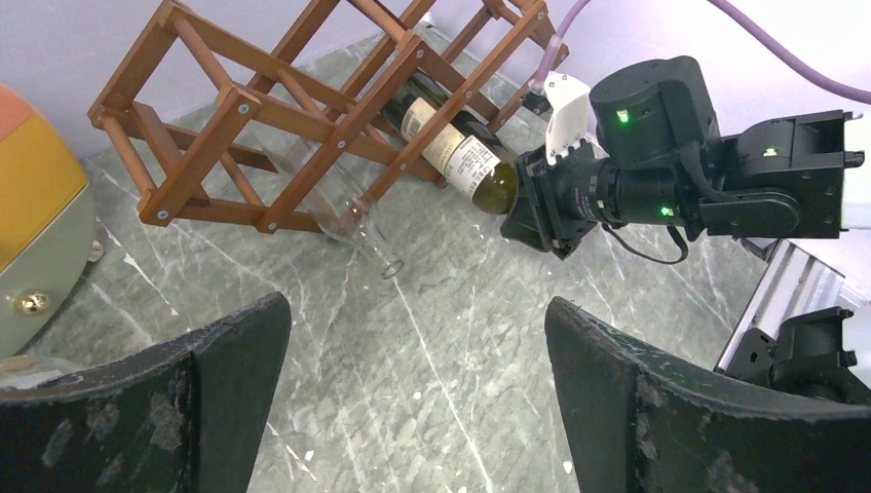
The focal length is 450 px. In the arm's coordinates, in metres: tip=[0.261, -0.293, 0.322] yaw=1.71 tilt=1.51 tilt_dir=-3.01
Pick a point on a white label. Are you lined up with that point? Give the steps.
White label: pixel (455, 153)
Where the gripper would land, going straight down: (369, 465)
Gap right in the image ≈ 0.059 m
Gap up in the image ≈ 0.295 m
Image right, in the arm's axes = (cos(yaw), sin(yaw)) = (cos(1.71), sin(1.71)) = (-0.139, 0.990)
Image up, in the arm's axes = (-sin(yaw), cos(yaw)) = (-0.990, -0.139)
Move = gap right · image right + gap up · image up = 0.059 · (-0.139, 0.990) + 0.295 · (-0.990, -0.139) = (-0.300, 0.017) m
Goal = tip + move = (0.261, -0.293) + (-0.300, 0.017) = (-0.039, -0.276) m
Distance to move = √((-0.300)² + 0.017²) = 0.300 m
Lined up (within 0.02 m)? 0.300 ≥ 0.02, so no
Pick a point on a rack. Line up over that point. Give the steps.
Rack: pixel (174, 199)
Where the gripper would land, going straight down: (369, 465)
Gap right in the image ≈ -0.167 m
Gap up in the image ≈ 0.146 m
Image right, in the arm's axes = (cos(yaw), sin(yaw)) = (cos(1.71), sin(1.71)) = (-0.139, 0.990)
Image up, in the arm's axes = (-sin(yaw), cos(yaw)) = (-0.990, -0.139)
Move = gap right · image right + gap up · image up = -0.167 · (-0.139, 0.990) + 0.146 · (-0.990, -0.139) = (-0.121, -0.186) m
Goal = tip + move = (0.261, -0.293) + (-0.121, -0.186) = (0.140, -0.479) m
Distance to move = √((-0.121)² + (-0.186)²) = 0.222 m
Lined up before moving (within 0.02 m)? 0.222 ≥ 0.02, so no
